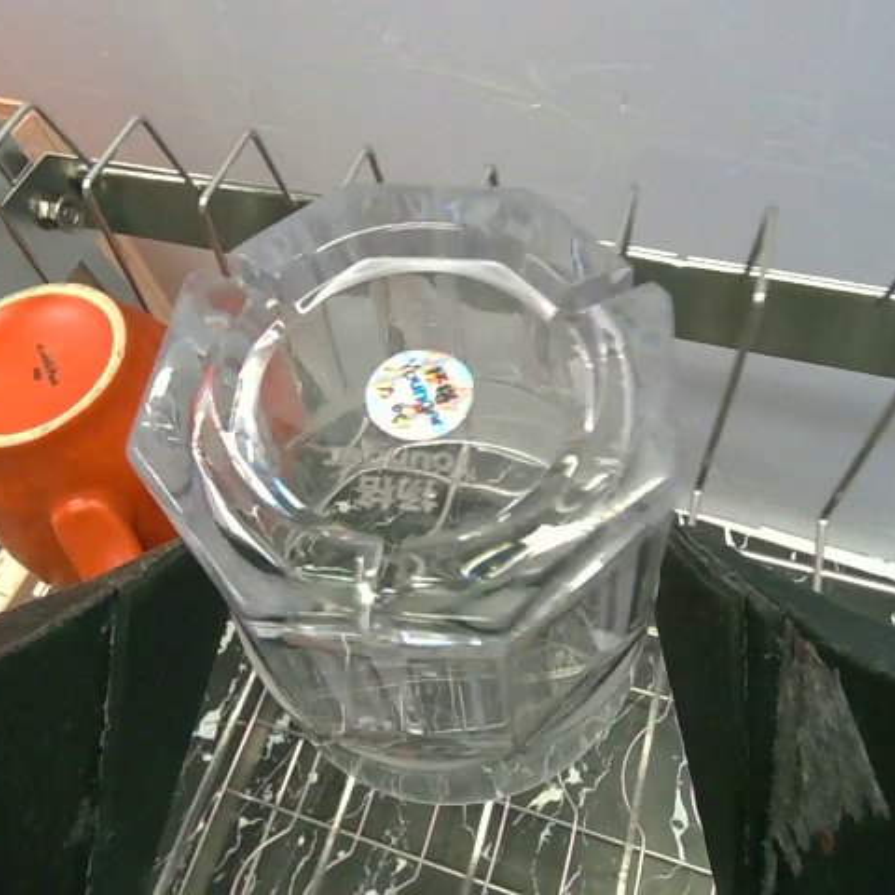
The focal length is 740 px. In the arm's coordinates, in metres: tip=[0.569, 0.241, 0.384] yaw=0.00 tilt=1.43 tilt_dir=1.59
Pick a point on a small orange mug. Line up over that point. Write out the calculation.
Small orange mug: pixel (36, 386)
Spot straight below the gripper: (442, 536)
Offset right in the image ≈ -0.072 m
Offset up in the image ≈ 0.019 m
Image right, in the arm's axes = (cos(yaw), sin(yaw)) = (cos(0.00), sin(0.00)) = (1.000, 0.000)
Image up, in the arm's axes = (-sin(yaw), cos(yaw)) = (0.000, 1.000)
Move = offset right × image right + offset up × image up = -0.072 × (1.000, 0.000) + 0.019 × (0.000, 1.000) = (-0.072, 0.019) m
New position = tip + move = (0.569, 0.241) + (-0.072, 0.019) = (0.497, 0.260) m
Distance to move = √((-0.072)² + 0.019²) = 0.074 m
Lined up already (within 0.02 m)? 0.074 ≥ 0.02, so no
